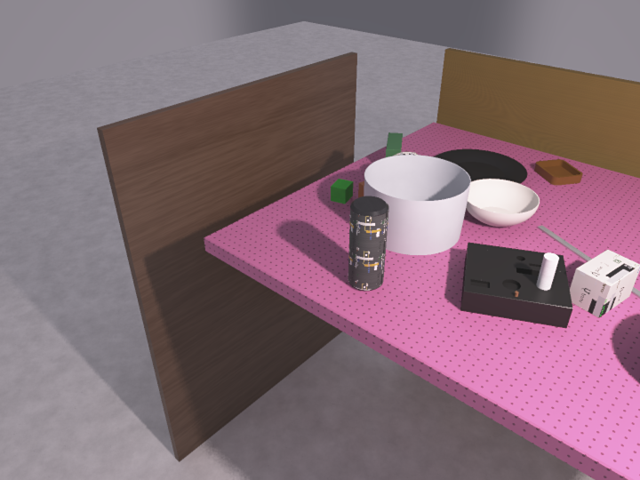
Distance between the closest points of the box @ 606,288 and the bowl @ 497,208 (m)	0.146 m
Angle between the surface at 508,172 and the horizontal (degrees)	20°
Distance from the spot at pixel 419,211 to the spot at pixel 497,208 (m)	0.243 m
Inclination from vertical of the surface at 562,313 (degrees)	0°
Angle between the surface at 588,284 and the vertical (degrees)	0°
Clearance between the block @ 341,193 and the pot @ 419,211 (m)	0.059 m
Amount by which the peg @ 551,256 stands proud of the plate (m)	0.049 m
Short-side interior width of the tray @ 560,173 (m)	0.058 m
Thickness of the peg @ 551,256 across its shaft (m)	0.019 m
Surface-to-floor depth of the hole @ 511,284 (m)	0.006 m
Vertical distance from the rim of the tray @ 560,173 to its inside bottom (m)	0.013 m
